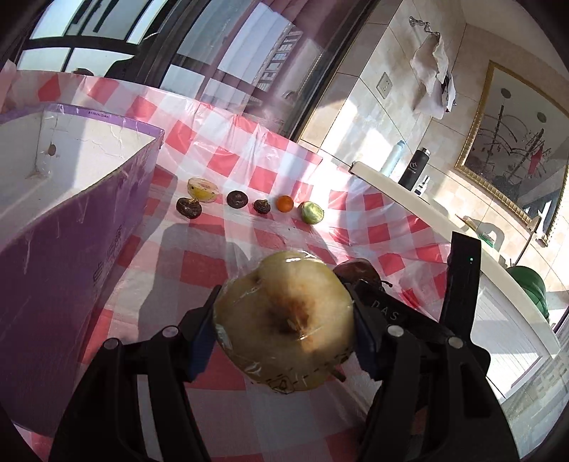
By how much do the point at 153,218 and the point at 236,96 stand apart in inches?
23.80

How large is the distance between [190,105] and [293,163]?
281mm

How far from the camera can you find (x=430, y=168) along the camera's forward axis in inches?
41.95

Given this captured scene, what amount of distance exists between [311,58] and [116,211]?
0.854 metres

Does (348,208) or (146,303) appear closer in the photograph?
(146,303)

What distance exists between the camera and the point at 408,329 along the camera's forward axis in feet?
0.379

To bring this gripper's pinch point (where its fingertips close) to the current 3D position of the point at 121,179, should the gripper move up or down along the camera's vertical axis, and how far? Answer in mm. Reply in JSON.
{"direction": "up", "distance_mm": 71}

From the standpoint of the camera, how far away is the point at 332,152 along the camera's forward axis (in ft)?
2.394

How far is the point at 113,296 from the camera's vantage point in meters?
0.147

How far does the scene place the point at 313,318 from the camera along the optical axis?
3.45 inches

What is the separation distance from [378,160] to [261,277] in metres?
1.017

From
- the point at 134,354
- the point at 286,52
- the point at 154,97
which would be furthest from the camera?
the point at 286,52

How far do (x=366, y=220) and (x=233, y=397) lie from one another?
54.5 cm

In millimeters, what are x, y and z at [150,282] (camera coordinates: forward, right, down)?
(185, -131, 48)

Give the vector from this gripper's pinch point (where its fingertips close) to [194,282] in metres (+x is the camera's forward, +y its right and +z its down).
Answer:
(0.087, -0.095, 0.017)

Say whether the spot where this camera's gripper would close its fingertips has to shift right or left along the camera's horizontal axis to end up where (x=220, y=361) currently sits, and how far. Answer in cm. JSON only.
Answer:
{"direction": "left", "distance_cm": 5.2}

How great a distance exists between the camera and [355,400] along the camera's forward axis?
0.542 feet

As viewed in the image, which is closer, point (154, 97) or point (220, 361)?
point (220, 361)

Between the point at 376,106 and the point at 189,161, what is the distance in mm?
726

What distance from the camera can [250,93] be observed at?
670 mm

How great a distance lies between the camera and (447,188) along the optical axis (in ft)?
3.259

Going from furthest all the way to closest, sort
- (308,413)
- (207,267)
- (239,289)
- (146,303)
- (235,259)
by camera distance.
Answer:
(235,259)
(207,267)
(146,303)
(308,413)
(239,289)

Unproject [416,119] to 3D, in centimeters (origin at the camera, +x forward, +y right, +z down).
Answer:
(92.8, 73.4, -63.5)

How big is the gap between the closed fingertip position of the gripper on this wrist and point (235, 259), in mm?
172

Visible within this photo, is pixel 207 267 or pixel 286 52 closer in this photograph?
pixel 207 267

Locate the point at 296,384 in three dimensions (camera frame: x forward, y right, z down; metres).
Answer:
(0.074, 0.005, 0.061)

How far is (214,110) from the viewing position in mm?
394
